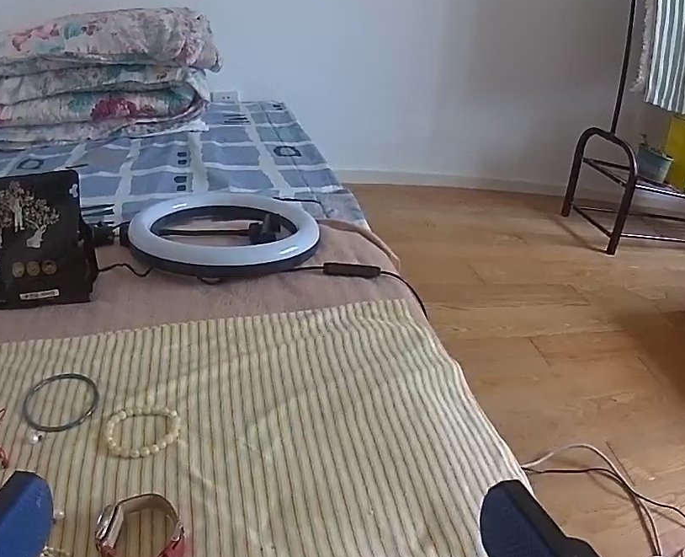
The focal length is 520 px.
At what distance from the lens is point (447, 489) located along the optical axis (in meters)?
0.369

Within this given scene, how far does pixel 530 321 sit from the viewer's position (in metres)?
1.240

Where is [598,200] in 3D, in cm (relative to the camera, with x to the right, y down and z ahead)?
(114.7, -36.2, 209.5)

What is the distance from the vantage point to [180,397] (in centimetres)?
41.9

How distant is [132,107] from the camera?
1157 mm

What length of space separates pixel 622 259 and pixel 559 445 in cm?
104.2

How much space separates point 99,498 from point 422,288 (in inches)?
42.65

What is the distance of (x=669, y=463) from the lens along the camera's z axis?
84.3 centimetres

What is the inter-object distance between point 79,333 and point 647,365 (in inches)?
48.38

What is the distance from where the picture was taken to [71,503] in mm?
308

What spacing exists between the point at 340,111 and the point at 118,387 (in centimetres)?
154.6

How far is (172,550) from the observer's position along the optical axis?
11.06 inches

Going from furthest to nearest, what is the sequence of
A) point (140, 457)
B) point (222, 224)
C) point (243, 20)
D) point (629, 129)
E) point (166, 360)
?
point (629, 129) → point (243, 20) → point (222, 224) → point (166, 360) → point (140, 457)

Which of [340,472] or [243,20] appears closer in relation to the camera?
[340,472]

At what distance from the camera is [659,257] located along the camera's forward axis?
5.691 feet

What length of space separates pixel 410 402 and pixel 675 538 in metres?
0.669

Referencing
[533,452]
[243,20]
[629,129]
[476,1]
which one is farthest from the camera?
[629,129]

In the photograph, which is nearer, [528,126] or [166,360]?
[166,360]

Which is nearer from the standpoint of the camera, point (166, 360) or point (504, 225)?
point (166, 360)

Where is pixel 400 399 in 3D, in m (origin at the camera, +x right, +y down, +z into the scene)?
(0.053, 0.105, 0.448)

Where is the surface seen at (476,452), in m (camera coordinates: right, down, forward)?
(0.116, 0.143, 0.410)

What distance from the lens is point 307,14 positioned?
1.586 metres

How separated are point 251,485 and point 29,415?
20.3 cm
